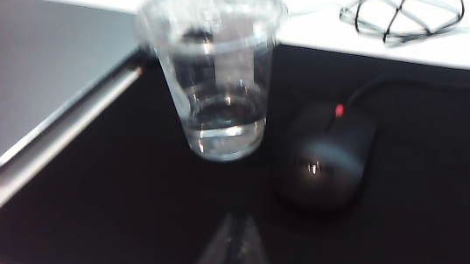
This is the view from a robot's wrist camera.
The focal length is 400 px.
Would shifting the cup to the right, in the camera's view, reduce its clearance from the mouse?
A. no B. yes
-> B
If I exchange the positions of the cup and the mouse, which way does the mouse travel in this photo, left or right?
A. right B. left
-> B
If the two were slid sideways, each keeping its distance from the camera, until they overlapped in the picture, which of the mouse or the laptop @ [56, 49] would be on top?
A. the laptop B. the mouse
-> B
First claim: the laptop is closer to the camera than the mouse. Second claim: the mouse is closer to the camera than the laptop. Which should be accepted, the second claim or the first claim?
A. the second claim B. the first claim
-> A
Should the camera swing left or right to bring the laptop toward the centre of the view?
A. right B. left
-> B
